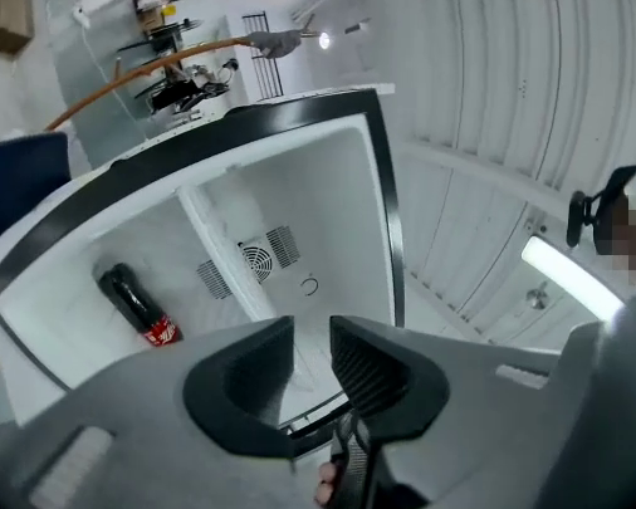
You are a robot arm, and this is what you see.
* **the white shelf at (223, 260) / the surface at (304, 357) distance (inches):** 12.1
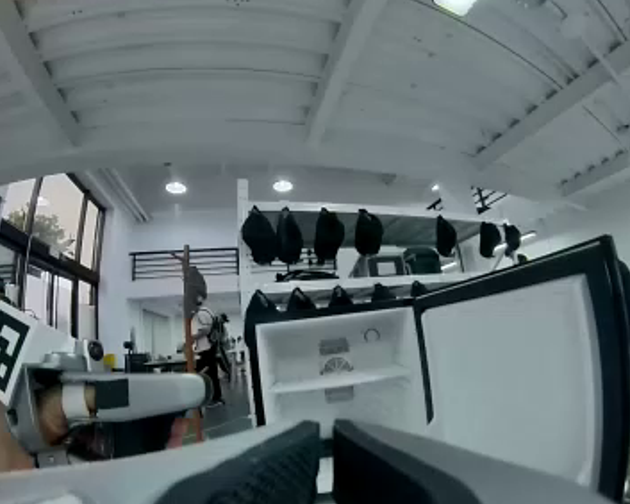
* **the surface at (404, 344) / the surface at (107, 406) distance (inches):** 26.6
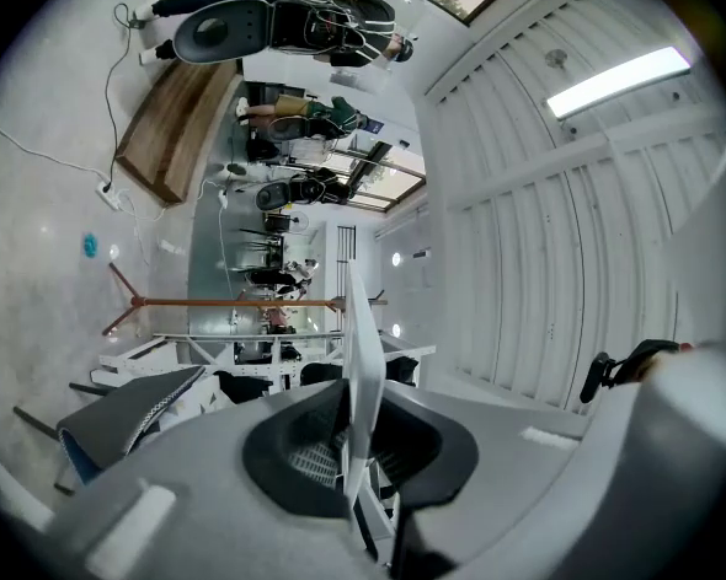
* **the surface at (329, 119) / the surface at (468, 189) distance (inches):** 66.8
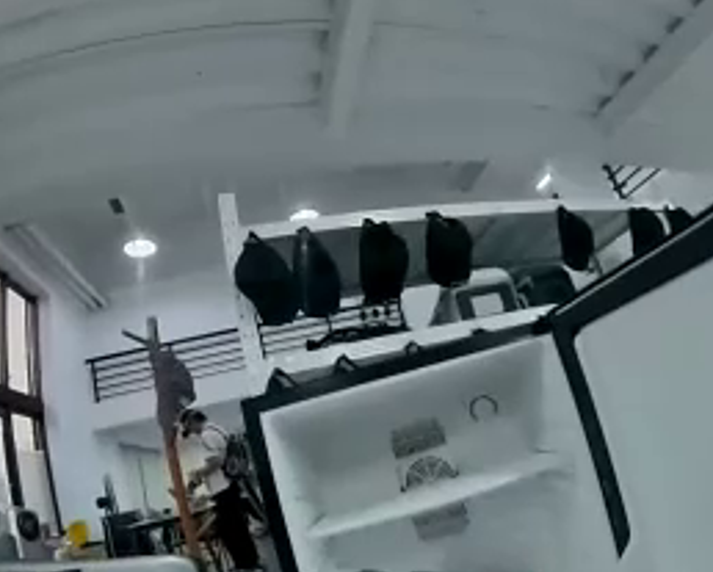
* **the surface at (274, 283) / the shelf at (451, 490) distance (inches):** 30.5
